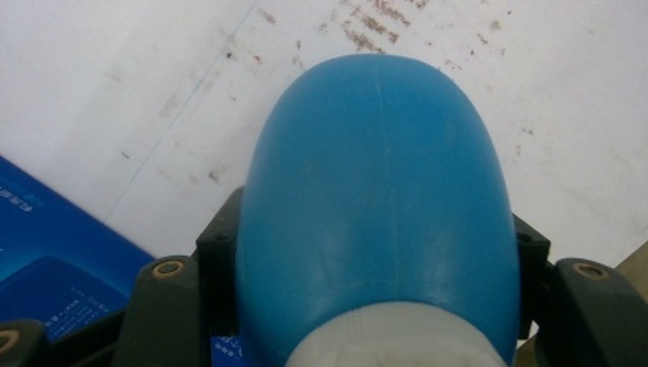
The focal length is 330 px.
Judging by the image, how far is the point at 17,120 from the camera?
0.210 m

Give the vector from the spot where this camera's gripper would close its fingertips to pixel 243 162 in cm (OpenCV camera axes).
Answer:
(-6.2, -2.1, 10.3)

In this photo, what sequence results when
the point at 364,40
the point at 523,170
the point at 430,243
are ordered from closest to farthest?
the point at 430,243, the point at 364,40, the point at 523,170

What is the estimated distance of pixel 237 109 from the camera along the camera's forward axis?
8.19 inches

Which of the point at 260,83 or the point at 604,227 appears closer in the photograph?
the point at 260,83

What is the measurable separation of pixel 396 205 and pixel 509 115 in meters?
0.184

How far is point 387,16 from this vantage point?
0.636 feet

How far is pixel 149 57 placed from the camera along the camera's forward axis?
0.200 meters

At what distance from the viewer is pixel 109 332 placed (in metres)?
0.068

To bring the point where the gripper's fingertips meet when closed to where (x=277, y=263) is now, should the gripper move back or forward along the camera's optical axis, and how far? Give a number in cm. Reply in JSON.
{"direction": "back", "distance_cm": 4.8}

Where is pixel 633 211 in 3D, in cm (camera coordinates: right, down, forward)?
(21.4, 1.9, 22.8)

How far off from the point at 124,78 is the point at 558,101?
0.271 metres

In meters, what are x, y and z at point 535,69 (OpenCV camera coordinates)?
(0.130, -0.070, 0.202)

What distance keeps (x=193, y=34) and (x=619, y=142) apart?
0.278m

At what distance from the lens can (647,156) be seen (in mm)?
217

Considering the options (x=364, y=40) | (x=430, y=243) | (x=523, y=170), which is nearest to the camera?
(x=430, y=243)

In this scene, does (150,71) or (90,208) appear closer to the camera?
(150,71)

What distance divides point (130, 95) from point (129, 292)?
0.395 ft

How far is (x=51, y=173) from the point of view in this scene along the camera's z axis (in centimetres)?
21.9

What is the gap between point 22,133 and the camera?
212mm

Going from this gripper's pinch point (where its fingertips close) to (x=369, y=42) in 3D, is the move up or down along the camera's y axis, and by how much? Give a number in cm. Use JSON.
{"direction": "up", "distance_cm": 9.2}

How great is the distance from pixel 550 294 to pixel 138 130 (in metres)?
0.227

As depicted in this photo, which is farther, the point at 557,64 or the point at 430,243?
the point at 557,64

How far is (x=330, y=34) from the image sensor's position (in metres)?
0.197

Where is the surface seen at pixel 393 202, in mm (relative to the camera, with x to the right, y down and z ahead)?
(14, 4, 66)

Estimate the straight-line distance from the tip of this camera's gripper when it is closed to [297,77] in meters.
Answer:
0.119

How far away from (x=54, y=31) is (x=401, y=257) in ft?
0.804
